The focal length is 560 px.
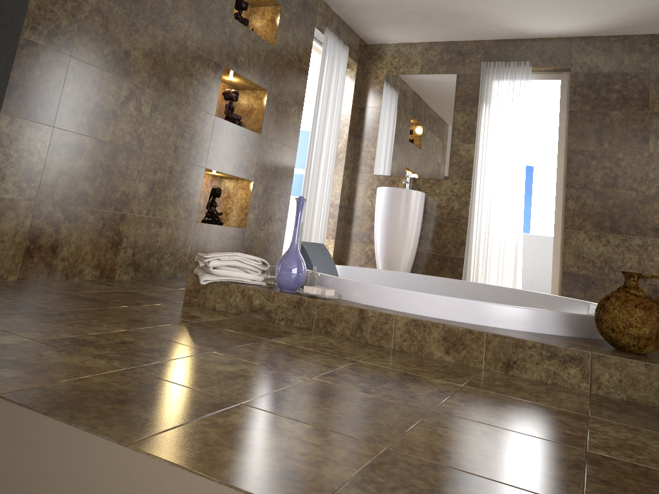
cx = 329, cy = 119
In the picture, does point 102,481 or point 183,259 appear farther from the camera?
point 183,259

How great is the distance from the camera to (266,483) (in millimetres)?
835

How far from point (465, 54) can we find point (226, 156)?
2868 mm

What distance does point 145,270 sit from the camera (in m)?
3.21

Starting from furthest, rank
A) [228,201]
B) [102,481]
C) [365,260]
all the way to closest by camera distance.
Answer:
[365,260] > [228,201] > [102,481]

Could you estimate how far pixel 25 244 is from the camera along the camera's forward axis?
8.33ft

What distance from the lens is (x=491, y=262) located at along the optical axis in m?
5.02

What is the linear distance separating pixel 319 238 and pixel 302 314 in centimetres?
287

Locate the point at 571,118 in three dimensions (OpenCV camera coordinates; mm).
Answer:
(2190, -10, 5041)

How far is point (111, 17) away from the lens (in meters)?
2.94

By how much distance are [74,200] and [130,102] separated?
610 mm

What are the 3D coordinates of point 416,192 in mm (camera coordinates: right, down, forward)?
(804, 672, 5128)

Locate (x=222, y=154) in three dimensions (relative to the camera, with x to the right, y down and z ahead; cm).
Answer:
(-74, 25, 384)

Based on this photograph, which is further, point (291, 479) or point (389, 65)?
point (389, 65)

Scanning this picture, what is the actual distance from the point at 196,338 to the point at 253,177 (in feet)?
7.94

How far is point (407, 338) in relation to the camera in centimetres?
206

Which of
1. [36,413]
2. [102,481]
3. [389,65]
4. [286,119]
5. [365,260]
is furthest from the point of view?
[389,65]

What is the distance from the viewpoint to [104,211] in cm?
294

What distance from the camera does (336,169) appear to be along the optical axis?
5.69 metres

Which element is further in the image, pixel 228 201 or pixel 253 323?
pixel 228 201

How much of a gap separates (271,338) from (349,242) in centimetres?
374

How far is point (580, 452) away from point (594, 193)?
4.04 metres

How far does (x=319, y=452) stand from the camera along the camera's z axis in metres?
0.98
